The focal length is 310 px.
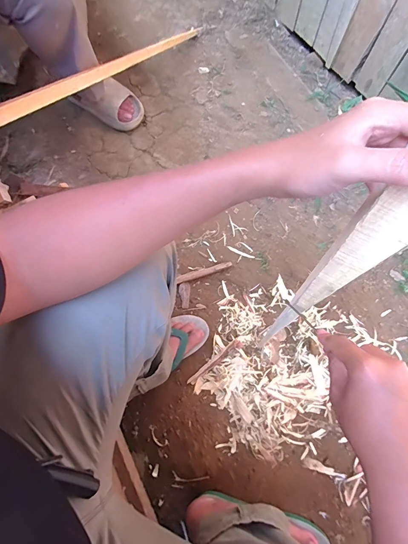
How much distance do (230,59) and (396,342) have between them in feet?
3.178

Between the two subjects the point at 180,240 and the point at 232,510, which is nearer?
the point at 232,510

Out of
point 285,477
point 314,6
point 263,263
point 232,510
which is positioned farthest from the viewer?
point 314,6

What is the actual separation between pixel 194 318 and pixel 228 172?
0.554 metres

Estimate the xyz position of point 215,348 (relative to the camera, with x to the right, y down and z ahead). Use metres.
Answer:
(0.027, 0.181, 0.738)

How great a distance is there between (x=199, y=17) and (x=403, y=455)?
1.317 m

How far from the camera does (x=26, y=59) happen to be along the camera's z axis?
94.8 centimetres

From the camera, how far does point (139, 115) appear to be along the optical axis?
90.9cm

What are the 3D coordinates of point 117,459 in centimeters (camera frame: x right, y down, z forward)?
(-17.9, 38.9, 64.4)

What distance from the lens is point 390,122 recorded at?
0.213 meters

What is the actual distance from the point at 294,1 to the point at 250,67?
0.682 feet

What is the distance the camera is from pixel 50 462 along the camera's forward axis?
0.355 meters

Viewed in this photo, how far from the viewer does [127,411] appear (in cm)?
71.5

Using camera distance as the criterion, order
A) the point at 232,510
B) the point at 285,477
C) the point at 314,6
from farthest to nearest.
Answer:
the point at 314,6
the point at 285,477
the point at 232,510

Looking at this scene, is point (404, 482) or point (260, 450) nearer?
point (404, 482)

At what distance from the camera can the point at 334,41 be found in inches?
35.75

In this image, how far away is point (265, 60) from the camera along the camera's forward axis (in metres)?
0.985

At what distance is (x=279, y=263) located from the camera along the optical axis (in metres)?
0.816

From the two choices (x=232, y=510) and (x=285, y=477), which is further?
(x=285, y=477)

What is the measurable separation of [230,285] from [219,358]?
190mm

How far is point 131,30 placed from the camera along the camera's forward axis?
1.054 metres

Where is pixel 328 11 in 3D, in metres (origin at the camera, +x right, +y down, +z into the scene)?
(0.352, -0.733, 0.875)

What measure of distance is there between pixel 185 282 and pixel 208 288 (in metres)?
0.063
